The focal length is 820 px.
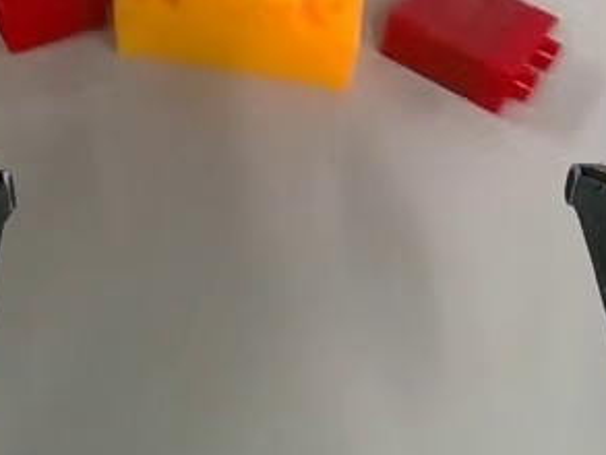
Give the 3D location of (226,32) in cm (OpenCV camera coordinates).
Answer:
(-1.9, -5.0, 20.4)

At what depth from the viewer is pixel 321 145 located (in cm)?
20.9

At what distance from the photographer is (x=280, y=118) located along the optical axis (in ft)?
0.693

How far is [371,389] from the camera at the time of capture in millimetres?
173

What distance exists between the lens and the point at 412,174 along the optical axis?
211 mm

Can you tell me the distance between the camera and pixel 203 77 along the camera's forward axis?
0.703 feet

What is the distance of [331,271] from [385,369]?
26mm

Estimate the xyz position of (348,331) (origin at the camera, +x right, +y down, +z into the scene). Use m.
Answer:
(0.010, 0.022, 0.180)

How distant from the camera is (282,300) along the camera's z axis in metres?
0.182

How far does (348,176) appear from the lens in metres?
0.206

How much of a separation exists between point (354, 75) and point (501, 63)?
0.039 m

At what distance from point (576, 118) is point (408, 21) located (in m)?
0.056

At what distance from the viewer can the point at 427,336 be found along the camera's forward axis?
183 mm

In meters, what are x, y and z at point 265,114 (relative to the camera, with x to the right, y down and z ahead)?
(-0.010, -0.030, 0.211)

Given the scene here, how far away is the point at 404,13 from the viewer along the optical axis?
0.719 feet
